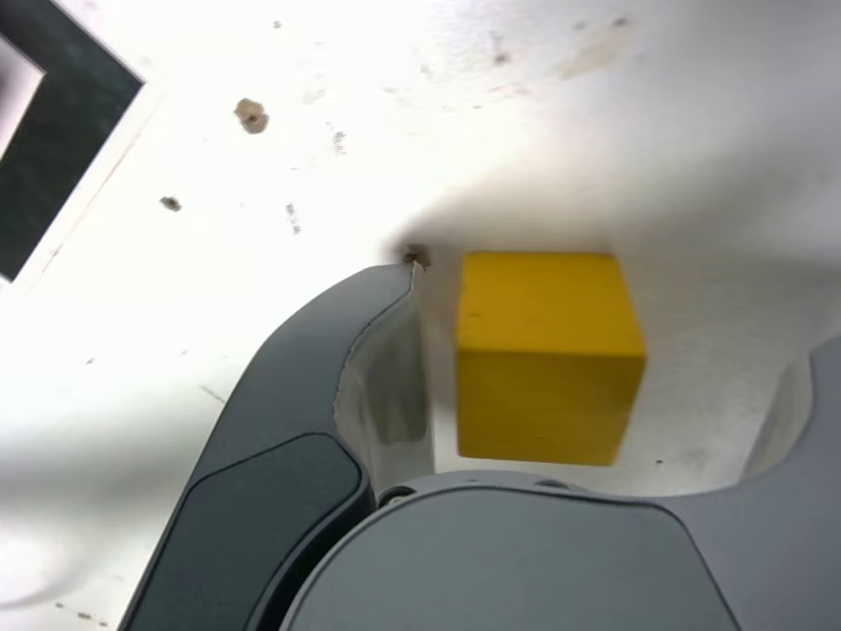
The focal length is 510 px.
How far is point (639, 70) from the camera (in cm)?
10.8
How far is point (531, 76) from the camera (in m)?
0.112
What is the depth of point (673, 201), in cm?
12.5
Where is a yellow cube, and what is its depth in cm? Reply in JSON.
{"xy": [547, 356], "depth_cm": 10.8}
